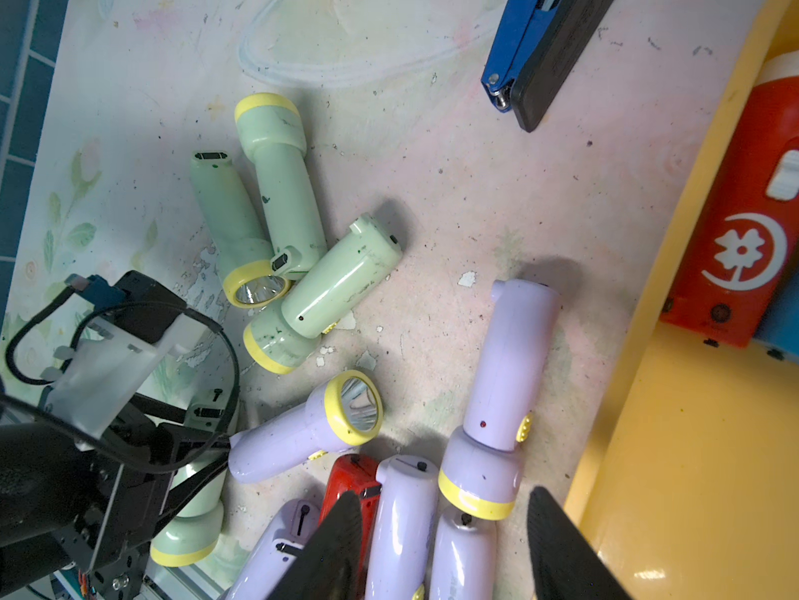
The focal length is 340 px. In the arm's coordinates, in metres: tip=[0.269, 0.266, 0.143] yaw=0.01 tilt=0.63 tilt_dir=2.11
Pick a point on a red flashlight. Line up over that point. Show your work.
Red flashlight: pixel (778, 206)
Spot straight below the gripper: (497, 422)
Gap right in the picture ≈ 0.122 m
Gap up in the picture ≈ 0.096 m
Picture right, in the arm's axes = (cos(yaw), sin(yaw)) = (cos(0.01), sin(0.01)) = (1.000, 0.010)
Picture up, in the arm's axes = (-sin(yaw), cos(yaw)) = (-0.010, 1.000)
Move = gap right × picture right + gap up × picture up = 0.122 × (1.000, 0.010) + 0.096 × (-0.010, 1.000) = (0.121, 0.097) m
Target = tip + move = (0.269, 0.266) + (0.121, 0.097) = (0.390, 0.363) m
Length of the move = √(0.121² + 0.097²) = 0.155 m
Already lined up (within 0.02 m)? 0.155 ≥ 0.02, so no
